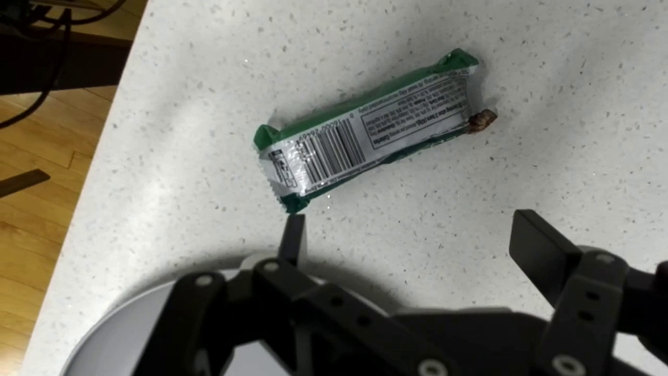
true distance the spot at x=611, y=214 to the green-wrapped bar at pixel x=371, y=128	18.0 centimeters
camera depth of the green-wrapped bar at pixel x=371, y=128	19.9 centimeters
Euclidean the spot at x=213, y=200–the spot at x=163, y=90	6.8 centimeters
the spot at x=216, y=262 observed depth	24.4 centimeters
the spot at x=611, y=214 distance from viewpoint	25.3 centimeters
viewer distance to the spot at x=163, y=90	21.1 centimeters
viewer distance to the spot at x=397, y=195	23.9 centimeters
